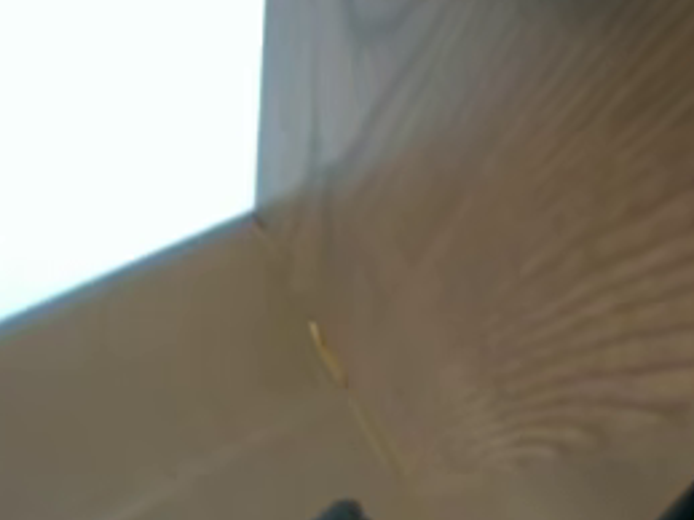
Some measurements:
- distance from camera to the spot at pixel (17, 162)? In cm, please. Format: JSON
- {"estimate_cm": 67.1}
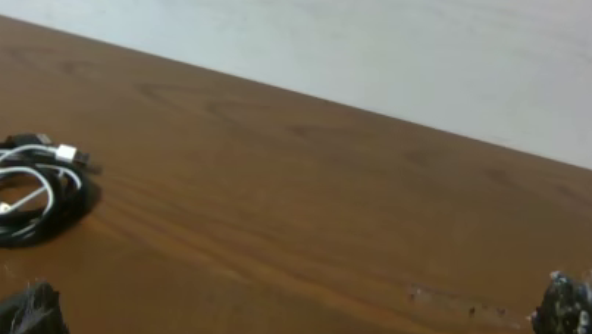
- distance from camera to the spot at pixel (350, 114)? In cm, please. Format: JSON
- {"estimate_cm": 59.5}
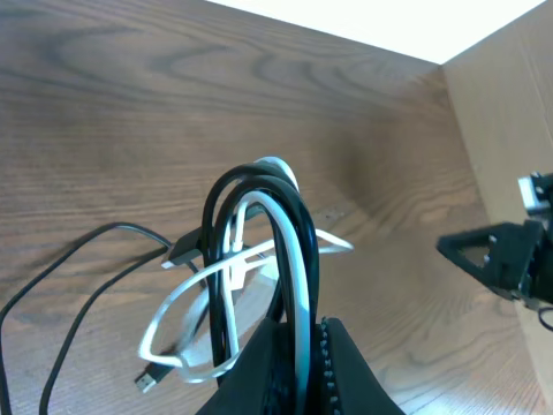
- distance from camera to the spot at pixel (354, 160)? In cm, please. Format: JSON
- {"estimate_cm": 58.7}
